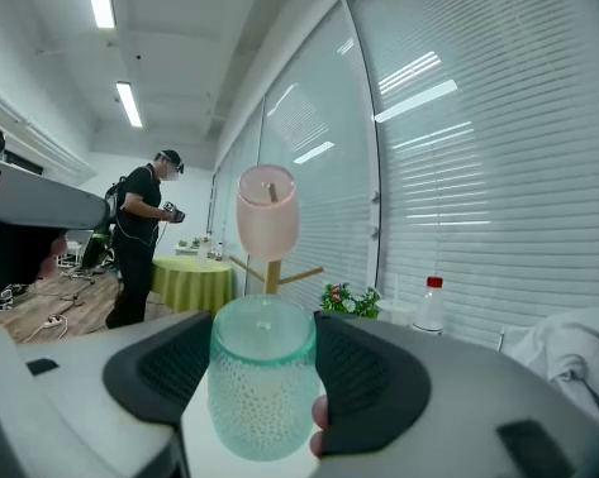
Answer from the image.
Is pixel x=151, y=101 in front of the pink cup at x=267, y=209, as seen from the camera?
no
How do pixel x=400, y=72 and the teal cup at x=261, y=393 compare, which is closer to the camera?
teal cup at x=261, y=393
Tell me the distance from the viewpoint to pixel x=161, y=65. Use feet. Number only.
5.1
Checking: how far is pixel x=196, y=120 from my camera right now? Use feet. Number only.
9.9
